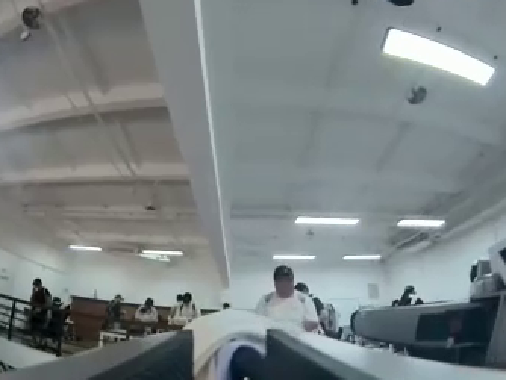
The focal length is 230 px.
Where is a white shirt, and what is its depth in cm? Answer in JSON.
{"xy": [297, 309], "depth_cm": 185.3}
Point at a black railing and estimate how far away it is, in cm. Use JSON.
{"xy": [38, 333], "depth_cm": 404.7}
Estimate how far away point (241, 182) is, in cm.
455.8
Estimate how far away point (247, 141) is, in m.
3.569
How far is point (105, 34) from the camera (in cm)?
196.7
